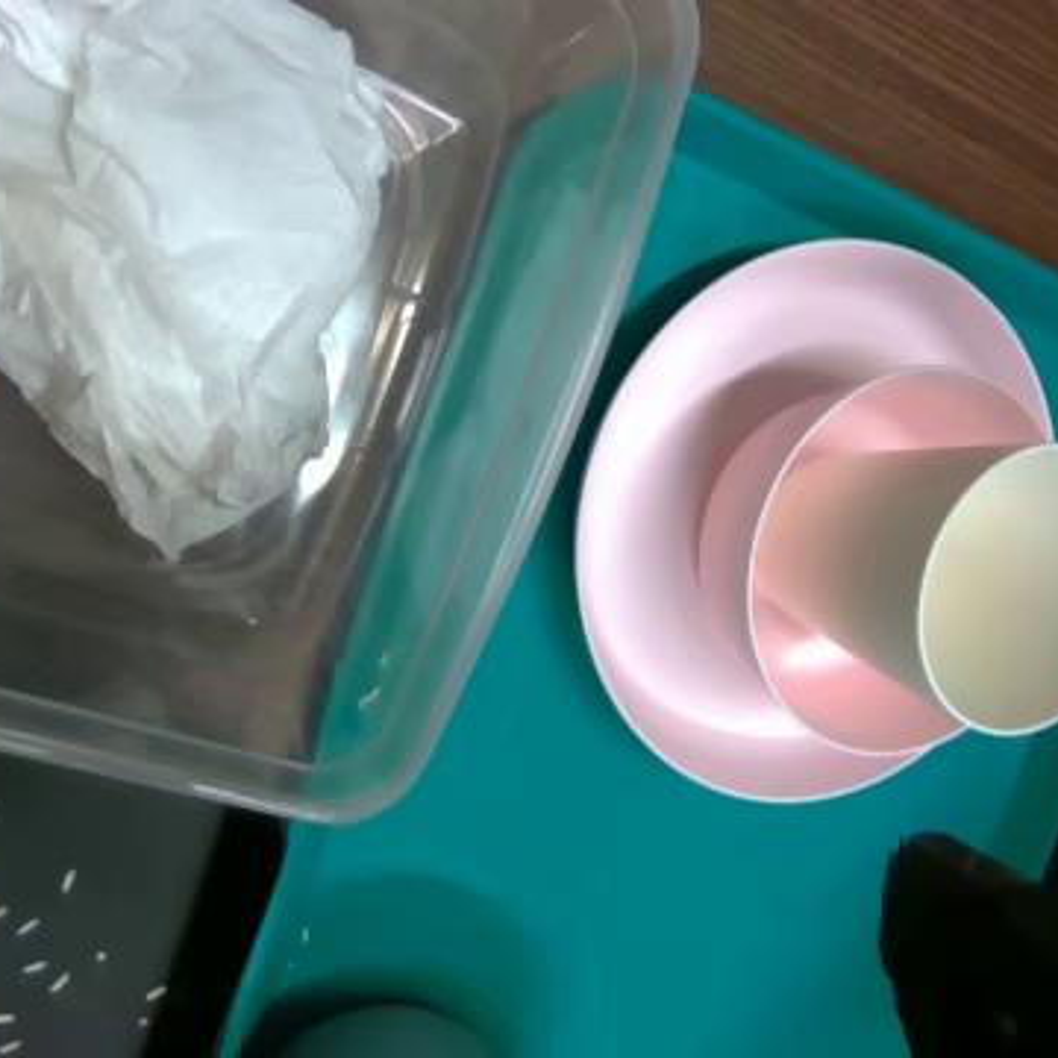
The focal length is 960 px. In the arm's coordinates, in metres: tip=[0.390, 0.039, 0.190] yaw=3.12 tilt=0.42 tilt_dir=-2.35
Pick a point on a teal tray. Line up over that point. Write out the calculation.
Teal tray: pixel (621, 912)
Going straight down, the gripper lands at: (237, 551)
Gap right in the image ≈ 0.131 m
Gap up in the image ≈ -0.138 m
Image right, in the arm's axes = (cos(yaw), sin(yaw)) = (cos(3.12), sin(3.12)) = (-1.000, 0.022)
Image up, in the arm's axes = (-sin(yaw), cos(yaw)) = (-0.022, -1.000)
Move = gap right × image right + gap up × image up = 0.131 × (-1.000, 0.022) + (-0.138) × (-0.022, -1.000) = (-0.128, 0.141) m
New position = tip + move = (0.390, 0.039) + (-0.128, 0.141) = (0.262, 0.180) m
Length of the move = √((-0.128)² + 0.141²) = 0.190 m
Lined up before the move (within 0.02 m)? 0.190 ≥ 0.02, so no
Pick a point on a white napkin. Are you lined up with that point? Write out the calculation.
White napkin: pixel (113, 157)
Going straight down, the gripper lands at: (237, 551)
Gap right in the image ≈ -0.030 m
Gap up in the image ≈ 0.099 m
Image right, in the arm's axes = (cos(yaw), sin(yaw)) = (cos(3.12), sin(3.12)) = (-1.000, 0.022)
Image up, in the arm's axes = (-sin(yaw), cos(yaw)) = (-0.022, -1.000)
Move = gap right × image right + gap up × image up = -0.030 × (-1.000, 0.022) + 0.099 × (-0.022, -1.000) = (0.028, -0.100) m
New position = tip + move = (0.390, 0.039) + (0.028, -0.100) = (0.418, -0.061) m
Length of the move = √(0.028² + (-0.100)²) = 0.104 m
Lined up (within 0.02 m)? 0.104 ≥ 0.02, so no
